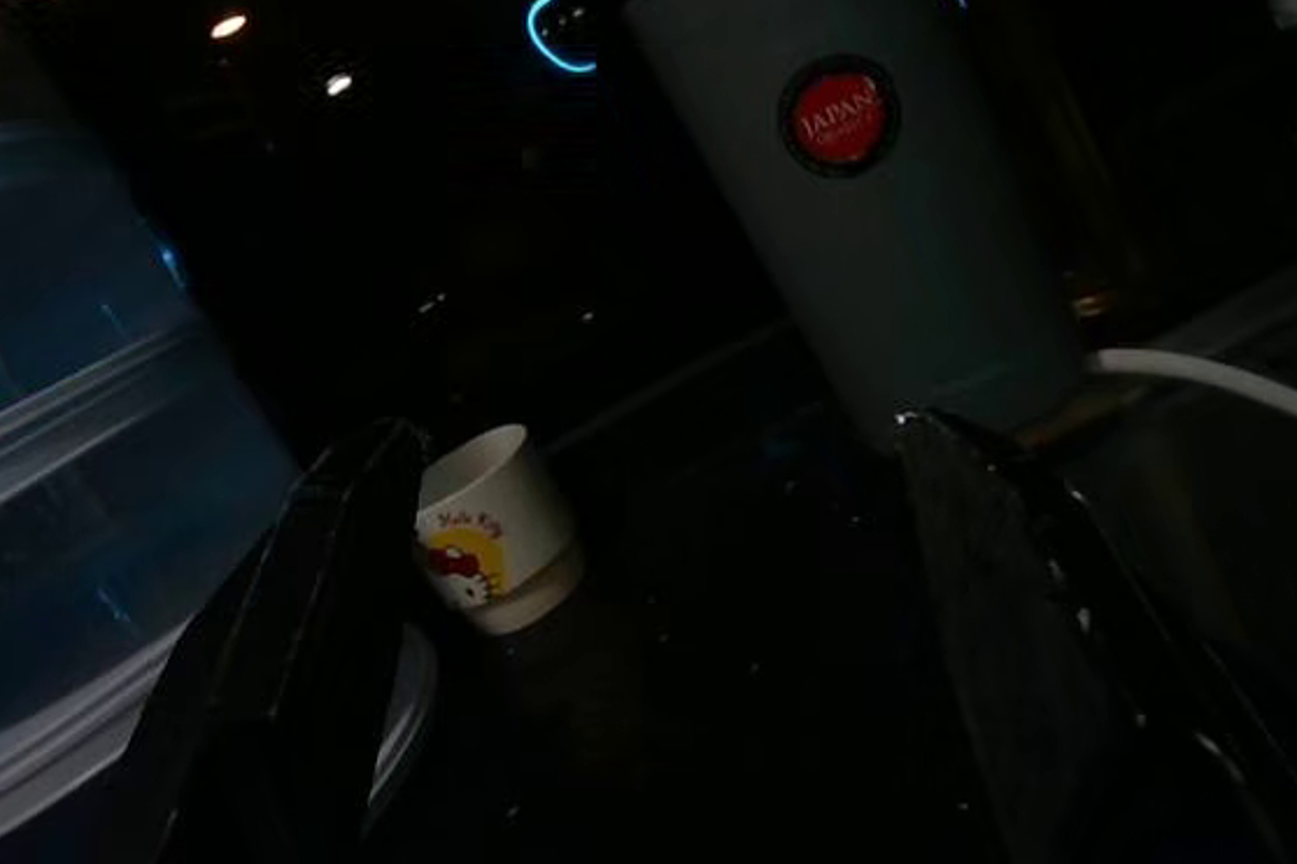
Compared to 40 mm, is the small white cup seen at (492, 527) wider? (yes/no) yes
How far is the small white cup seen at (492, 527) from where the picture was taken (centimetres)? 47.1 cm
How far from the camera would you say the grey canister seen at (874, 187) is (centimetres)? 38.7 cm
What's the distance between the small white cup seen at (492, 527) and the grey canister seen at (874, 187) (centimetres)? 24.6 cm
